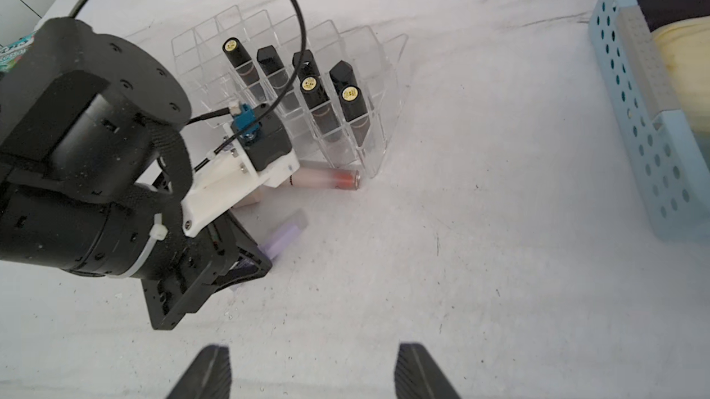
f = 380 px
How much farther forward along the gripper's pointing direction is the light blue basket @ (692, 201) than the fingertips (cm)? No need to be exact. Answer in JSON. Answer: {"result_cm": 12}
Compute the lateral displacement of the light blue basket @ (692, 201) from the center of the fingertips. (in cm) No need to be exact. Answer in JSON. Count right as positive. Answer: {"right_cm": 22}
